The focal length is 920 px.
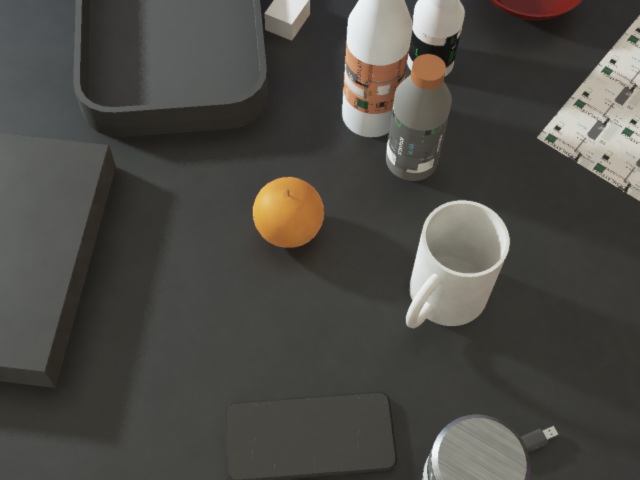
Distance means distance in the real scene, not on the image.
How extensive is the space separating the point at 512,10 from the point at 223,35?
0.318 metres

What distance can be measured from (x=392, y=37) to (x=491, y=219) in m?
0.187

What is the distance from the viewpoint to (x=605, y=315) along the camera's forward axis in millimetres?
860

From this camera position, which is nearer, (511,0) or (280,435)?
(280,435)

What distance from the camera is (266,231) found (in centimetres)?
85.2

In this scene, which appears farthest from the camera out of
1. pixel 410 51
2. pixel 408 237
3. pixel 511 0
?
pixel 511 0

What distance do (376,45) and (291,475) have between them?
0.387 metres

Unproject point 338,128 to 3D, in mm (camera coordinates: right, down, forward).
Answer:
(19, -117, 958)

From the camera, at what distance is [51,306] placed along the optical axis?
31.94 inches

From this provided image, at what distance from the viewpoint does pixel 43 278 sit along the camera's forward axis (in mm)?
825

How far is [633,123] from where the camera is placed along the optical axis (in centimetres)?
96.8

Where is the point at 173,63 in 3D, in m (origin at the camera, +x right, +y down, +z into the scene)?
(-0.159, -0.191, 0.993)

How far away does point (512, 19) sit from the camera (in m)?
1.036

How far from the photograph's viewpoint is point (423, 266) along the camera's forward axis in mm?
794

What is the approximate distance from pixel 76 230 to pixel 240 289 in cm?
16.1

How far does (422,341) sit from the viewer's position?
0.844 metres

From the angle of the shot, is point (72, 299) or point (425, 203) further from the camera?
point (425, 203)
